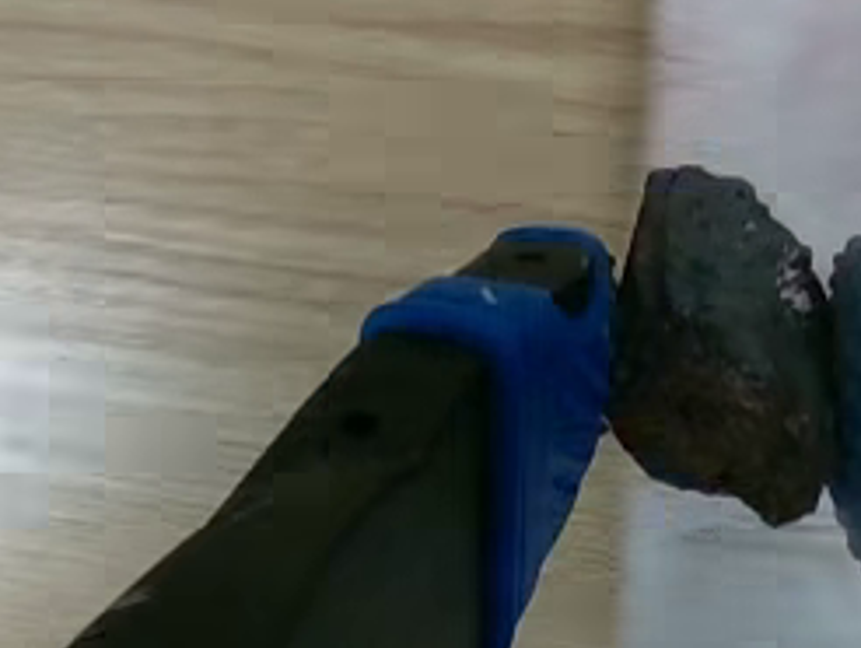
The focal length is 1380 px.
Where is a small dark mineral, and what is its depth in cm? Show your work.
Pixel: (719, 408)
Endpoints: (618, 339), (831, 352)
Size in the image = sqrt((831 - 618)**2 + (352 - 339)**2) = 213 px
Real size ~ 2.1 cm
Distance = focal length * real size / size in the image = 1380 * 2.1 / 213 = 13.6 cm
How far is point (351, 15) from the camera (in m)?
0.141
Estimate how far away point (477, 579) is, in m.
0.125
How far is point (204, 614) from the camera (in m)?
0.085
